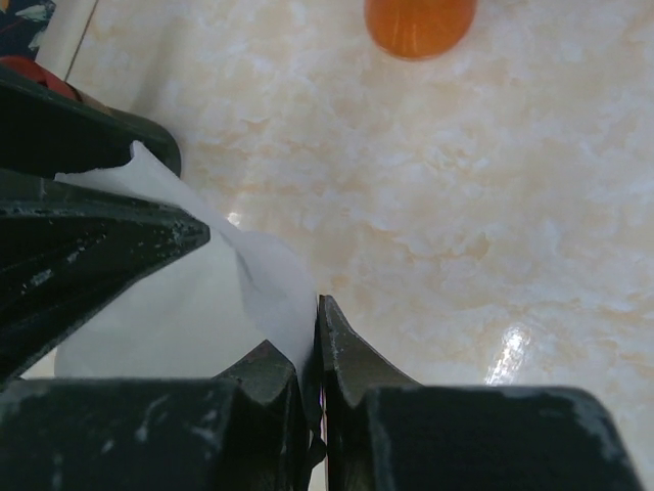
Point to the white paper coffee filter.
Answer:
(240, 292)

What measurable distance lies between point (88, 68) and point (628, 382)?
541 millimetres

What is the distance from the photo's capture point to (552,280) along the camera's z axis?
294 mm

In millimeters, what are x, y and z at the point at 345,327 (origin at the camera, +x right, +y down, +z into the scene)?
(5, 21, 109)

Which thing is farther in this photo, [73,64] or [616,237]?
[73,64]

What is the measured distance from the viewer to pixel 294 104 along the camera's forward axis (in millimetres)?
348

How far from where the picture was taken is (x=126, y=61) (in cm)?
38.8

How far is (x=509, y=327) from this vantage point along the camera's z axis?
0.975 ft

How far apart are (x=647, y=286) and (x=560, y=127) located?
131 millimetres

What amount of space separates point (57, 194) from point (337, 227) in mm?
248

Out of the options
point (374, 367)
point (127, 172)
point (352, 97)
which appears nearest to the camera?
point (374, 367)

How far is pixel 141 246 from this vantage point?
119mm

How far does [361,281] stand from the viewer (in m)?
0.322

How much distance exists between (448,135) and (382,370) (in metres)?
0.279

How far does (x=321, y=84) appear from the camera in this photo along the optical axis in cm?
34.5

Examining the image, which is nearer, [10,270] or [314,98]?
[10,270]

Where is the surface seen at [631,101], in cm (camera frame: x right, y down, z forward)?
(22.6, -10.9, 29.4)

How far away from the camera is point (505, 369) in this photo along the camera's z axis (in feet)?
0.968
